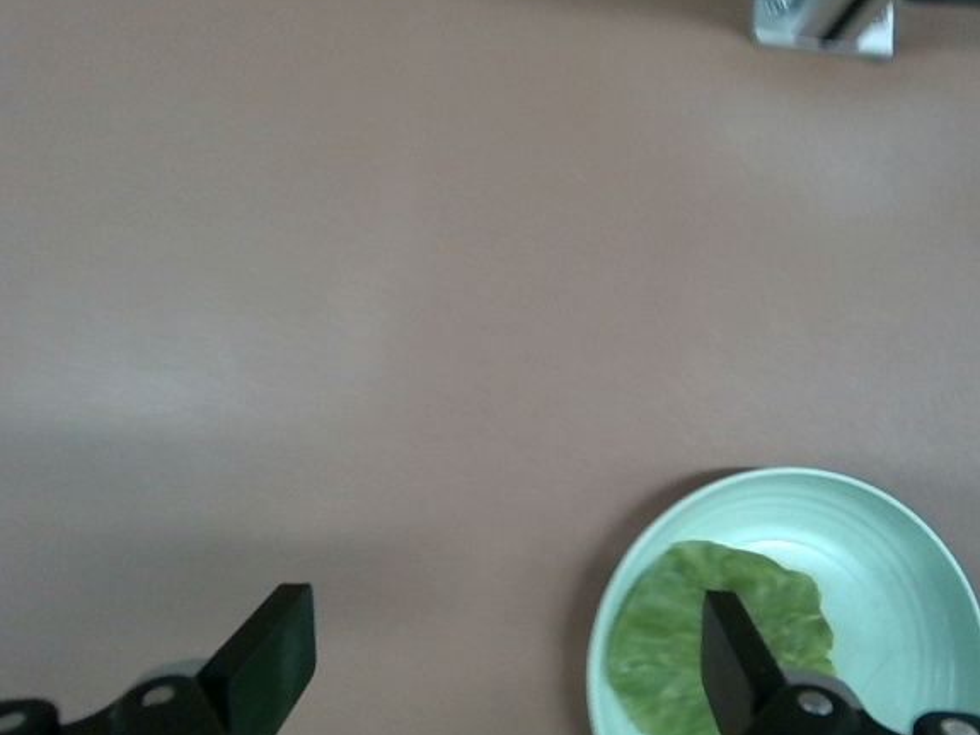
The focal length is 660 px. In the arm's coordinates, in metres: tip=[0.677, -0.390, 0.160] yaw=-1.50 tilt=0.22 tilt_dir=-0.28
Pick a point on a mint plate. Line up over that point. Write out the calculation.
Mint plate: pixel (904, 577)
Going straight down, the gripper lands at: (506, 537)
Offset right in the picture ≈ 0.198 m
Offset up in the picture ≈ -0.023 m
Picture right, in the arm's axes = (cos(yaw), sin(yaw)) = (cos(-1.50), sin(-1.50)) = (0.071, -0.997)
Picture up, in the arm's axes = (-sin(yaw), cos(yaw)) = (0.997, 0.071)
Move = offset right × picture right + offset up × picture up = 0.198 × (0.071, -0.997) + (-0.023) × (0.997, 0.071) = (-0.009, -0.199) m
Goal = tip + move = (0.677, -0.390) + (-0.009, -0.199) = (0.668, -0.589) m
Distance to move = √((-0.009)² + (-0.199)²) = 0.199 m
Already lined up (within 0.02 m)? 0.199 ≥ 0.02, so no
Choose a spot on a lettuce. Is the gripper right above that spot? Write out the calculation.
Lettuce: pixel (668, 638)
Going straight down, the gripper lands at: (506, 537)
Offset right in the picture ≈ 0.078 m
Offset up in the picture ≈ -0.049 m
Picture right, in the arm's axes = (cos(yaw), sin(yaw)) = (cos(-1.50), sin(-1.50)) = (0.071, -0.997)
Picture up, in the arm's axes = (-sin(yaw), cos(yaw)) = (0.997, 0.071)
Move = offset right × picture right + offset up × picture up = 0.078 × (0.071, -0.997) + (-0.049) × (0.997, 0.071) = (-0.043, -0.081) m
Goal = tip + move = (0.677, -0.390) + (-0.043, -0.081) = (0.634, -0.471) m
Distance to move = √((-0.043)² + (-0.081)²) = 0.092 m
Lined up (within 0.02 m)? 0.092 ≥ 0.02, so no
